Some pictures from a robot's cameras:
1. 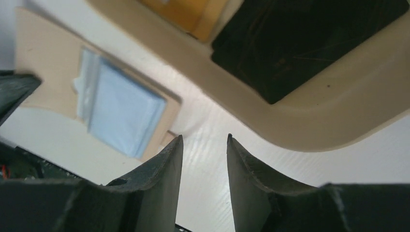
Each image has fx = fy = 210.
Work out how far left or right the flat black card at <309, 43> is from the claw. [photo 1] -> right 6 cm
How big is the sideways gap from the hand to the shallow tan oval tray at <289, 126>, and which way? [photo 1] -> right 5 cm
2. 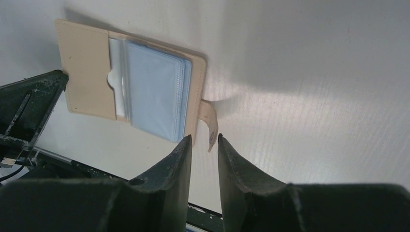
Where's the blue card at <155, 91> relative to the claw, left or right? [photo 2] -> left
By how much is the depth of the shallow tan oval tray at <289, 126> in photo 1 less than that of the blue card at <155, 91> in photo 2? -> 8 cm
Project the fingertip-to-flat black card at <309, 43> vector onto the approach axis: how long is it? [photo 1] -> approx. 3 cm
